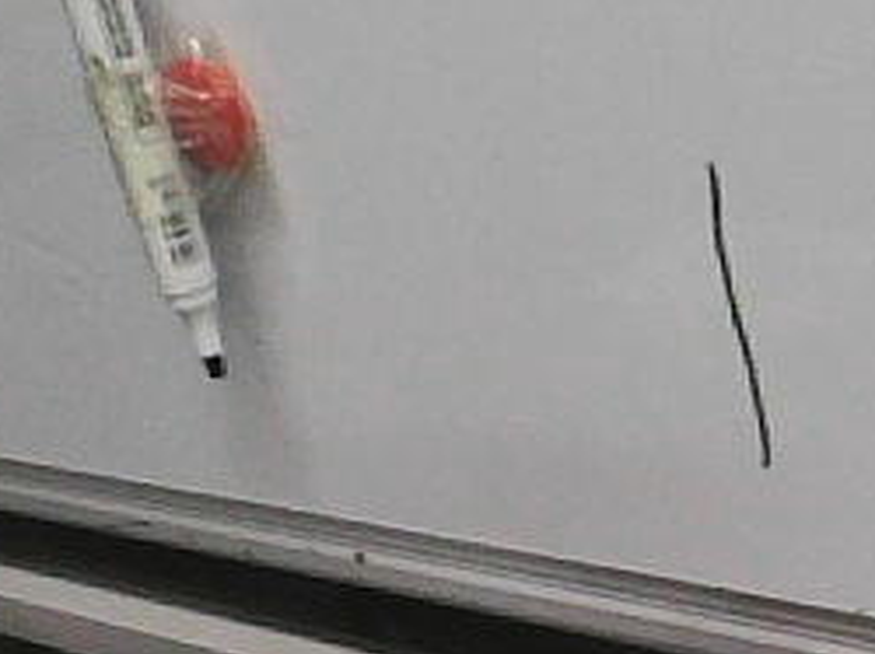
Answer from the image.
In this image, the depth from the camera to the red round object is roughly 40.8 cm.
